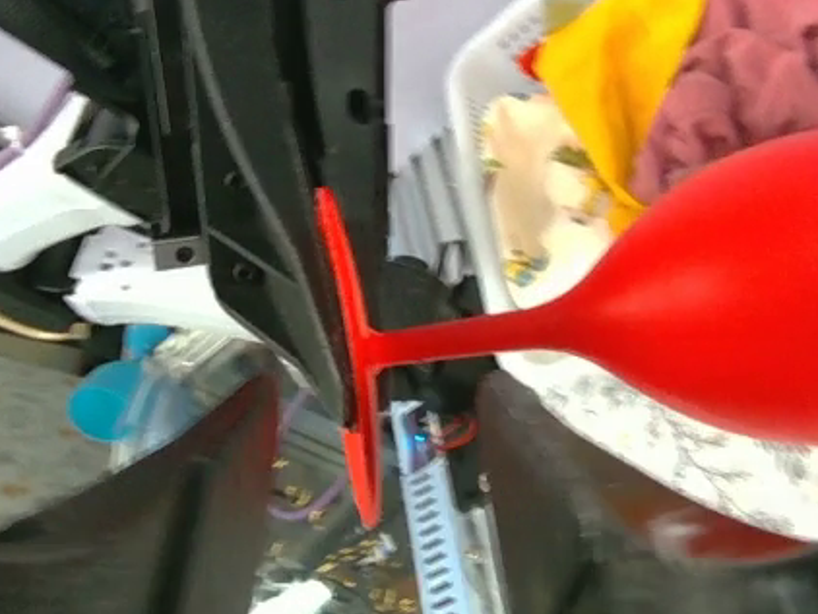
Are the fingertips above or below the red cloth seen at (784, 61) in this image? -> below
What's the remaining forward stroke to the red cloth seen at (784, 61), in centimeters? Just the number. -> 26.9
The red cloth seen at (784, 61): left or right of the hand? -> right
